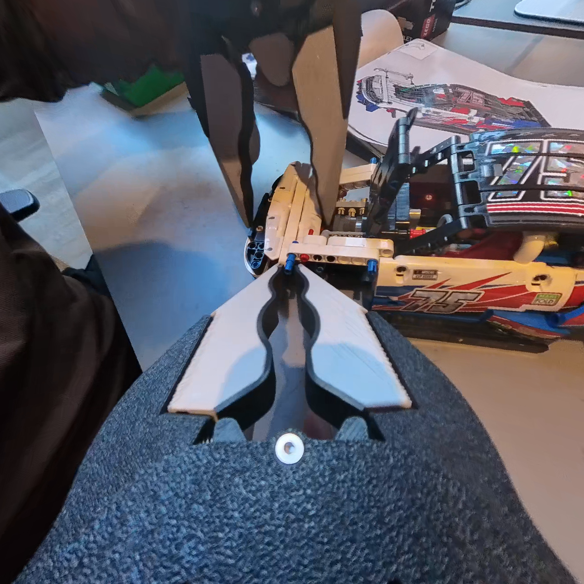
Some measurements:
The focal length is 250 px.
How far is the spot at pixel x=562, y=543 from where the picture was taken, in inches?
Somewhere near 4.3 inches.
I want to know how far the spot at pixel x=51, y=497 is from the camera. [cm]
Roughly 19.2 centimetres from the viewpoint.
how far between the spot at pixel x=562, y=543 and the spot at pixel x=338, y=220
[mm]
Just about 199 millimetres.
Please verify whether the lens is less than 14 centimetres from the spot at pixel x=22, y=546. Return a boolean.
False
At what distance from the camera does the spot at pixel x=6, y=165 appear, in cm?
The spot at pixel x=6, y=165 sits about 205.0 centimetres away.
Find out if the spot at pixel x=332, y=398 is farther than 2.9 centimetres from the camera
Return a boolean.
True
